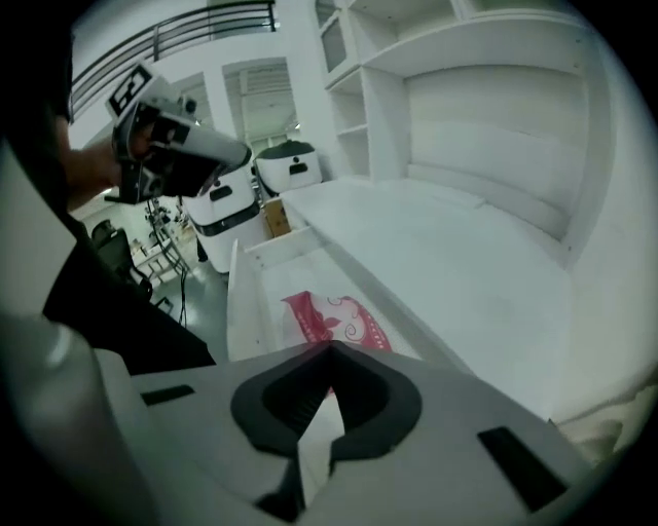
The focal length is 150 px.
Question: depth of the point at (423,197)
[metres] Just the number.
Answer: 0.438

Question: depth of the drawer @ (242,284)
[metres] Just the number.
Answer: 0.305

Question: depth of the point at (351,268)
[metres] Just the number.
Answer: 0.418

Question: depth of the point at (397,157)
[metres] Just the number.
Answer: 0.599

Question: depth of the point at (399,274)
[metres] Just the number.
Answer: 0.202

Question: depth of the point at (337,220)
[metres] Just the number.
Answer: 0.364

